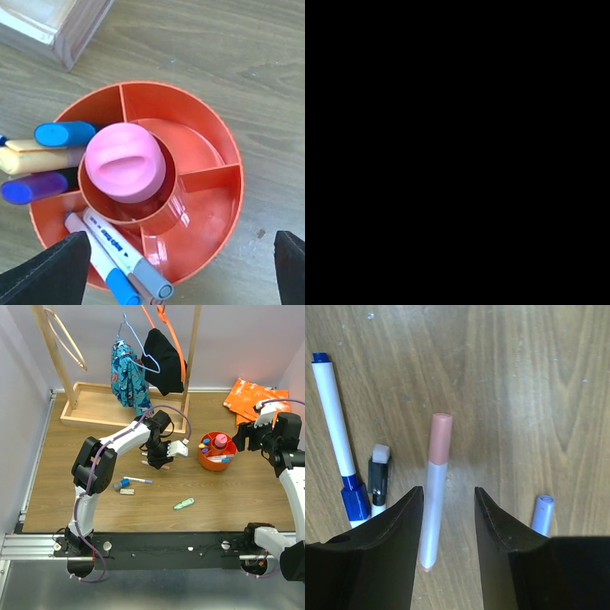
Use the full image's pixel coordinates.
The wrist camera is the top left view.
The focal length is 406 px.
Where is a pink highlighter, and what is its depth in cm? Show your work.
Position in the image: (123, 160)
Edge pixels: (97, 133), (156, 192)
Apparent span = √((156 − 97)² + (192 − 133)²) = 83 px
True span ≈ 4.6 cm
Depth = focal length × true span / apparent span = 406 × 4.6 / 83 = 22.5 cm
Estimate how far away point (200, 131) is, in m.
0.342
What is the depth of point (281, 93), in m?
0.388
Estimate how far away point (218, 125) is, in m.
0.292
